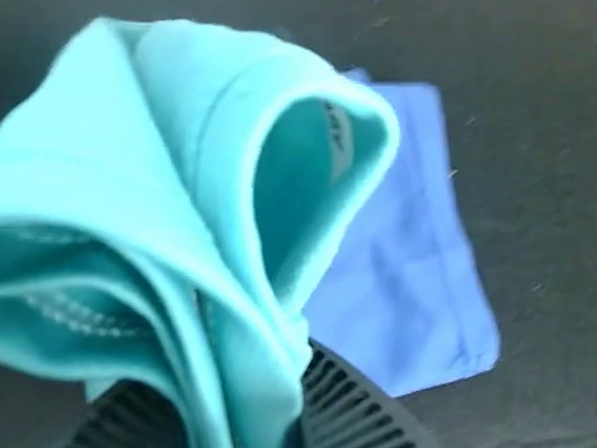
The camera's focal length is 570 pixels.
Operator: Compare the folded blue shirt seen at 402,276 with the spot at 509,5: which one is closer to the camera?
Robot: folded blue shirt seen at 402,276
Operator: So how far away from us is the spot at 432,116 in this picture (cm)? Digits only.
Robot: 32.7
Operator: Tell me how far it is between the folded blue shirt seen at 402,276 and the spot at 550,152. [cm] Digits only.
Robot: 12.1
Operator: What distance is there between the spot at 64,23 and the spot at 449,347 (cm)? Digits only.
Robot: 26.6
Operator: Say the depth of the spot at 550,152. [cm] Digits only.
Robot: 34.0
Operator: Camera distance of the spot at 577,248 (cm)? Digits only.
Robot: 32.7
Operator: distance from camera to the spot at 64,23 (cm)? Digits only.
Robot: 31.0
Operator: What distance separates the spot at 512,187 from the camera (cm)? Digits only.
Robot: 33.0
